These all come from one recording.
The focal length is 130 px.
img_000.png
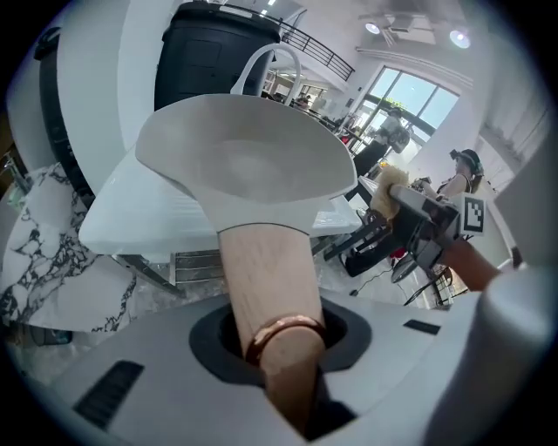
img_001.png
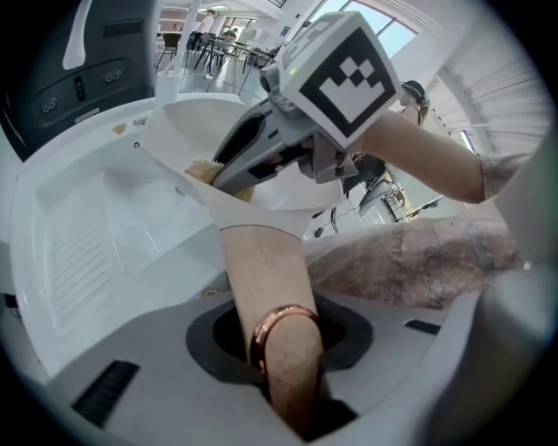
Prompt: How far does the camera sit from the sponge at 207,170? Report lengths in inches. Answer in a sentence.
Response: The distance between the lens and the sponge at 207,170 is 5.1 in.

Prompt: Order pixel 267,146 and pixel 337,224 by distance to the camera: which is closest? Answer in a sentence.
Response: For pixel 267,146 versus pixel 337,224, closer to the camera is pixel 267,146.

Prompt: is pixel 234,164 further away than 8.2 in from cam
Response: no

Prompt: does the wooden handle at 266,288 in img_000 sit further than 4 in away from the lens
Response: no

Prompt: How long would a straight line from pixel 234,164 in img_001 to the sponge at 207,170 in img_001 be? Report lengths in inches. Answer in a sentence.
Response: distance from pixel 234,164 in img_001 to the sponge at 207,170 in img_001 is roughly 1.6 in

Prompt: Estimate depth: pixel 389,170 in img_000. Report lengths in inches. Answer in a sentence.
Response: The scene depth at pixel 389,170 in img_000 is 7.0 in.

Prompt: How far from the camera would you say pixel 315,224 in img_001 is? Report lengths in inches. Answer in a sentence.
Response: The scene depth at pixel 315,224 in img_001 is 60.4 in.

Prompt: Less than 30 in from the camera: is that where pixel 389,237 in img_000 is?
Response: no

